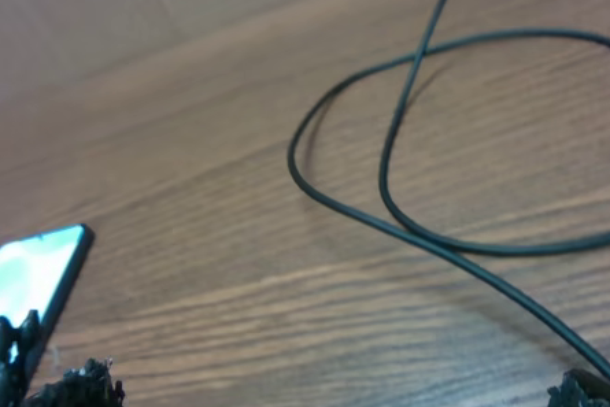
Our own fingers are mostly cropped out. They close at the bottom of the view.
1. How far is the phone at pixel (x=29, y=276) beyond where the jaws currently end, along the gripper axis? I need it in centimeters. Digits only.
16.9
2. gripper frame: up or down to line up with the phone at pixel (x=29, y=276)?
down
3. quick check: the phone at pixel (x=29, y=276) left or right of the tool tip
left
